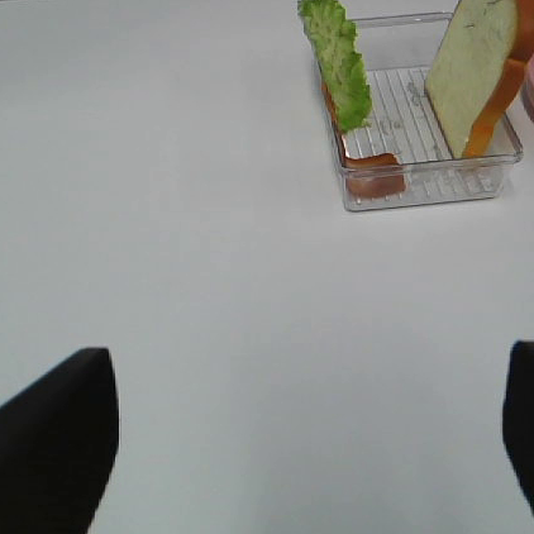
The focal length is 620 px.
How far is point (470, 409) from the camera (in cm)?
37.3
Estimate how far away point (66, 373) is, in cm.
10.3
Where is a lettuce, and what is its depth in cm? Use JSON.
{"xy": [329, 31], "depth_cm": 51.0}
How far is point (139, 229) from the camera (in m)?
0.46
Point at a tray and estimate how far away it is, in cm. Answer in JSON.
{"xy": [396, 46], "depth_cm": 57.5}
